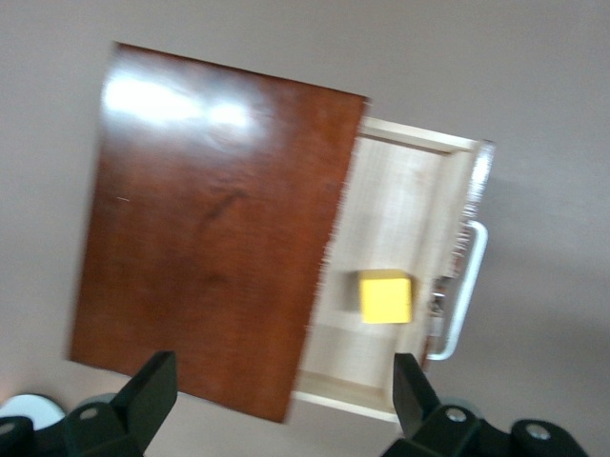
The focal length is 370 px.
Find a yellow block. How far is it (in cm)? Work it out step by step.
Position in the image: (384, 288)
Edges: (360, 297), (411, 295)
Apparent size = √((411 - 360)² + (297 - 295)²) = 51 px
Actual size ≈ 5.3 cm
Depth = focal length · actual size / apparent size = 370 · 5.3 / 51 = 38.5 cm
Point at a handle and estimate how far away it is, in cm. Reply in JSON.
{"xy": [445, 354], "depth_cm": 41.9}
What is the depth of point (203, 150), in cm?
36.2
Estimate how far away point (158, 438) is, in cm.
64.4
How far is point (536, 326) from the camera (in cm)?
55.2
